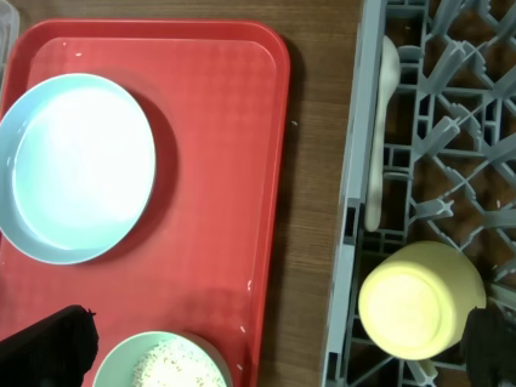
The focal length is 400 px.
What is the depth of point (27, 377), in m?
0.071
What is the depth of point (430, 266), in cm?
23.6
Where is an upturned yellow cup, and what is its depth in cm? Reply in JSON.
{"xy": [420, 302], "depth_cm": 22.7}
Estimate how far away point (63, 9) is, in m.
0.422
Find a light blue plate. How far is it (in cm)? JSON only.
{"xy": [72, 165], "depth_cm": 39.2}
